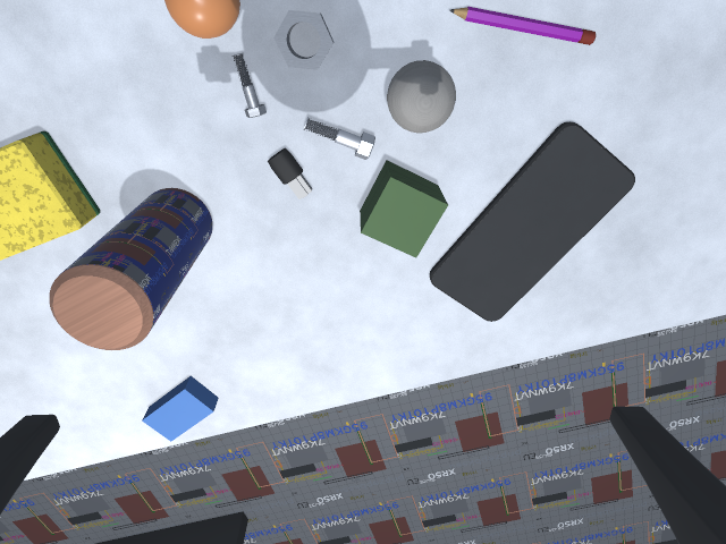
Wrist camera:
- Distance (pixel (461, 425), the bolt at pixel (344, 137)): 133.4 cm
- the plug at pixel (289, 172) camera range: 34.5 cm
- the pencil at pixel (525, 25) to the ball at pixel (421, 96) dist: 8.6 cm
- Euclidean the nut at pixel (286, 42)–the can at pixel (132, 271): 16.7 cm
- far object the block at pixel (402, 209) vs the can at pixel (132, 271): the block
